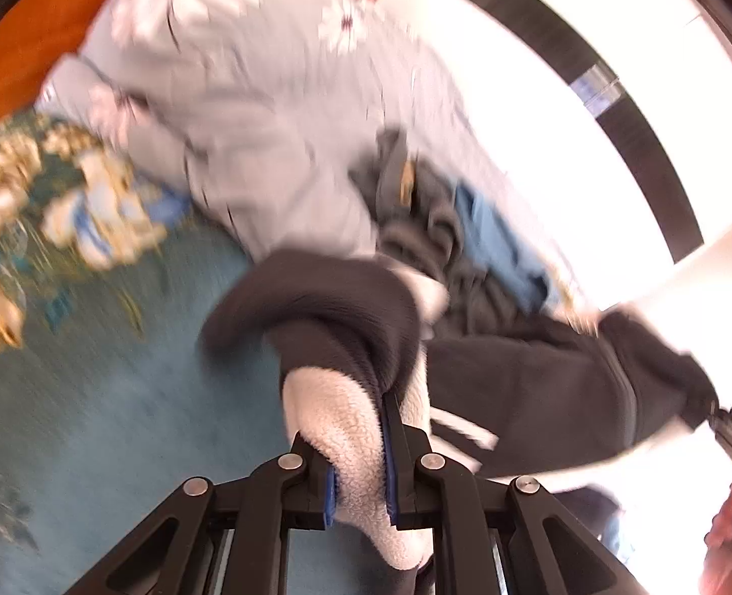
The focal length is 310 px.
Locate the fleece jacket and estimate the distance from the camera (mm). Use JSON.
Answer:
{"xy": [528, 383], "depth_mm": 196}

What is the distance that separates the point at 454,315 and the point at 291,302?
0.977 ft

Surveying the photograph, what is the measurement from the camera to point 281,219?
29.7 centimetres

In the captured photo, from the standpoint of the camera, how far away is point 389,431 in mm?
88

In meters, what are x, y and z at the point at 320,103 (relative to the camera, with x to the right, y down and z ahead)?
(-0.081, -0.364, 0.498)

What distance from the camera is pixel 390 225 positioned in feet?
1.226

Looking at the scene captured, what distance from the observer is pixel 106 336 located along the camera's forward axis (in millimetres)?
200

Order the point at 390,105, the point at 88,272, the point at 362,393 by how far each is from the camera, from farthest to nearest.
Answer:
the point at 390,105 → the point at 88,272 → the point at 362,393

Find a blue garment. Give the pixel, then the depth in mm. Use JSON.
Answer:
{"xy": [498, 237], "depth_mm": 407}

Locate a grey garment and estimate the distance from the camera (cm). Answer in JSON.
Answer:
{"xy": [417, 217], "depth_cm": 37.9}

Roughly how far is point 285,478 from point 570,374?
0.737 feet

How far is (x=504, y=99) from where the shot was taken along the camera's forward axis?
1070 millimetres

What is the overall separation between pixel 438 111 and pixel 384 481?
3.414 ft

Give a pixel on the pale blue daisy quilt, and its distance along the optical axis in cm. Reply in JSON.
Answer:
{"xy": [261, 106], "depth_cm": 29.5}

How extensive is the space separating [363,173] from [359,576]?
0.524 metres

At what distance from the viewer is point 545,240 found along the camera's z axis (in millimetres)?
1022

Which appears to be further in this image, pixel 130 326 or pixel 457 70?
pixel 457 70

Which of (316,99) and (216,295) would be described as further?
(316,99)

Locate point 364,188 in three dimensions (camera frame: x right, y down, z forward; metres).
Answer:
(-0.001, -0.153, 0.420)

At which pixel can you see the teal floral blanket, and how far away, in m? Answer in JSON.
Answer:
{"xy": [99, 419], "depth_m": 0.167}

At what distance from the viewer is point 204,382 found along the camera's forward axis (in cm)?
23.8

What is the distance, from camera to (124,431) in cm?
17.6
